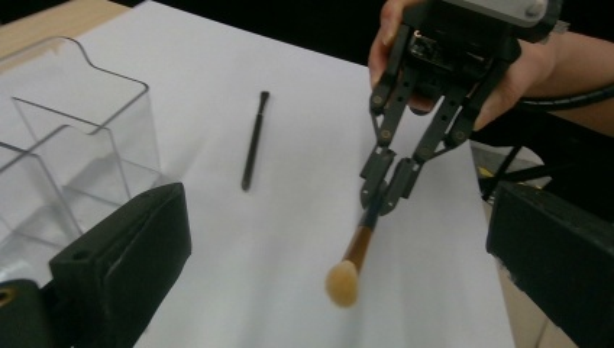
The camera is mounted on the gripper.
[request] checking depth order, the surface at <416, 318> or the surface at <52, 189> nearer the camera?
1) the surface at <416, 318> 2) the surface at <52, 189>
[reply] 2
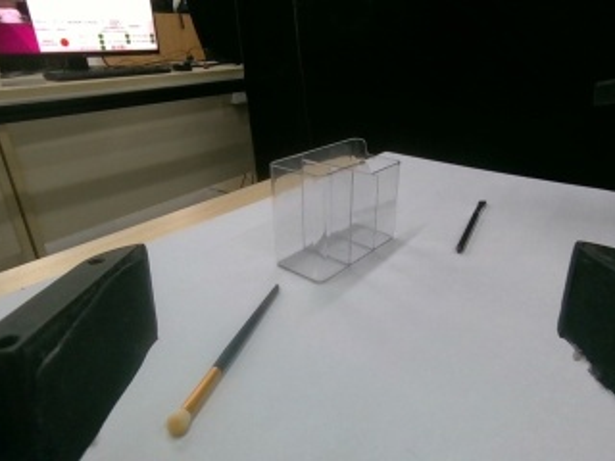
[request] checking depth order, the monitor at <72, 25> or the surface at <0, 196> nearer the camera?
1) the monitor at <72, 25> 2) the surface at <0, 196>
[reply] 2
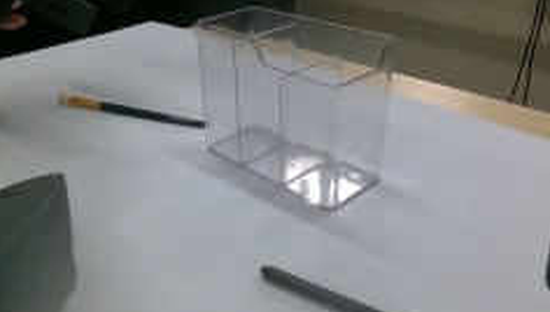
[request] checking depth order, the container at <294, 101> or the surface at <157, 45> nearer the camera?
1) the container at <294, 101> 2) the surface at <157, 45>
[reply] 1
